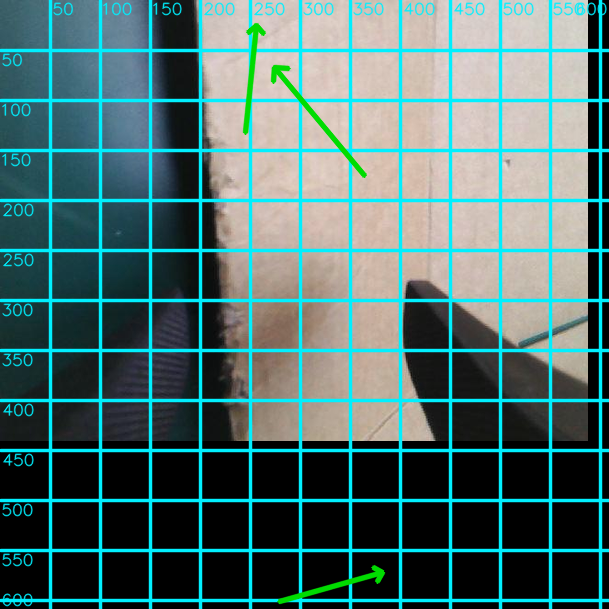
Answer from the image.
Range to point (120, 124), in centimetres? 12.8 centimetres
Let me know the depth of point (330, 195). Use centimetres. 14.9 centimetres
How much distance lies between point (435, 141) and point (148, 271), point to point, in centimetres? 11.5 centimetres
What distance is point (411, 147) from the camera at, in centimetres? 17.0 centimetres
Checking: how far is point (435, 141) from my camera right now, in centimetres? 17.6 centimetres
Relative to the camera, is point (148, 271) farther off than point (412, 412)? No
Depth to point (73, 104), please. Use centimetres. 12.4 centimetres
